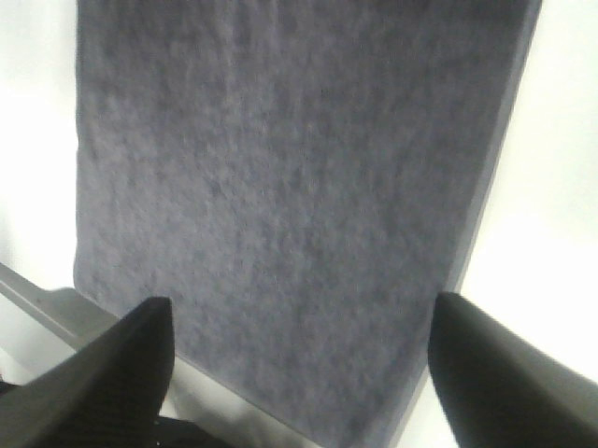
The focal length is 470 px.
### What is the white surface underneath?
The white surface is under the dark grey cloth.

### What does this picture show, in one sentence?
It shows a dark grey piece of cloth spread on a white surface, with two dark gripper tips near the bottom.

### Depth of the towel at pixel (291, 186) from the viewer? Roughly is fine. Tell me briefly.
Roughly 28 cm from the viewpoint.

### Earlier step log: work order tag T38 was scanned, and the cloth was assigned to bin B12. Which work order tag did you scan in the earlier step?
The work order tag I scanned was T38.

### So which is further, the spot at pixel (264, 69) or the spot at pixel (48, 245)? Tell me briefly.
The spot at pixel (48, 245) sits farther back.

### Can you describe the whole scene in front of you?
A dark grey, soft-looking cloth lies flat across a white surface and fills most of the view. Two dark, rounded gripper fingertips show at the lower left and lower right. At the lower left, the pale surface ends at a grey edge with a darker area beyond it.

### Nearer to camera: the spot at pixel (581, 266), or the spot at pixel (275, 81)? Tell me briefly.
The spot at pixel (581, 266) is closer.

